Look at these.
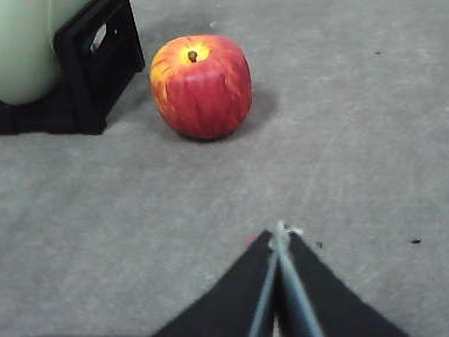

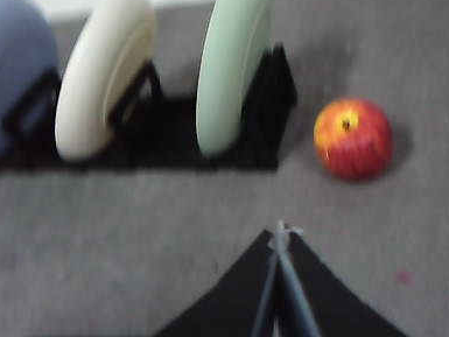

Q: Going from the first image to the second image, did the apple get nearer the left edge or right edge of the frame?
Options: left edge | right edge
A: right edge
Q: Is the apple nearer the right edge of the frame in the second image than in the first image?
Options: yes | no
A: yes
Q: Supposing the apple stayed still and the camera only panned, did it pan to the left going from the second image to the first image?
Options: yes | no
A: no
